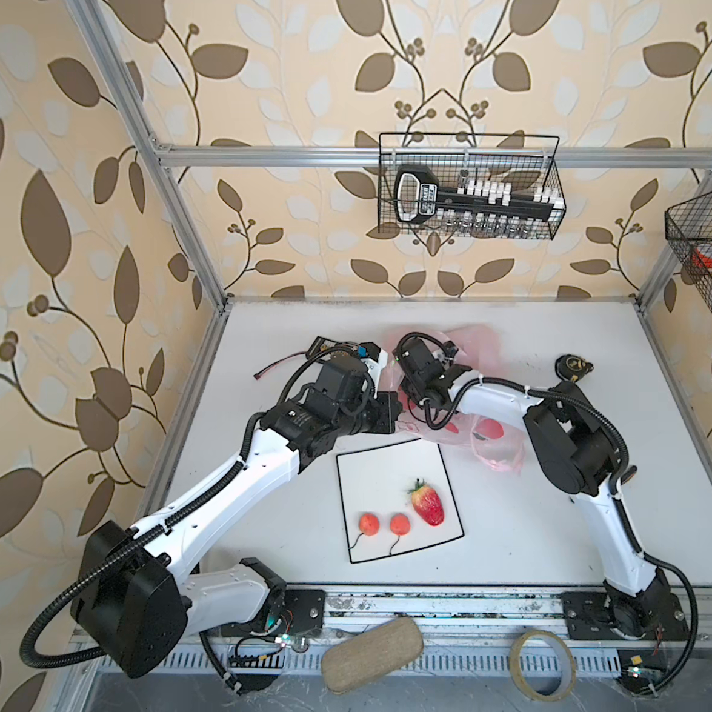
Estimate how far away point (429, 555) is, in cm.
81.5
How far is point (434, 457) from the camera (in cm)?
92.5
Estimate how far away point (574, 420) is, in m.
0.630
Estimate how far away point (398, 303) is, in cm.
123.9
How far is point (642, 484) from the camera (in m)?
0.887
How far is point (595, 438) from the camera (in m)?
0.594
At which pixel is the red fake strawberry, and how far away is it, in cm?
(428, 505), 82.8 cm
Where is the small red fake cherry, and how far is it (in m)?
(400, 523), 0.815 m
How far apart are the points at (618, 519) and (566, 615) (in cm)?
25.8
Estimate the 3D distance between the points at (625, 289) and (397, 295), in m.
0.635
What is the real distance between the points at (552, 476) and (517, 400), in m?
0.110
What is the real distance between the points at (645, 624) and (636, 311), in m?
0.818
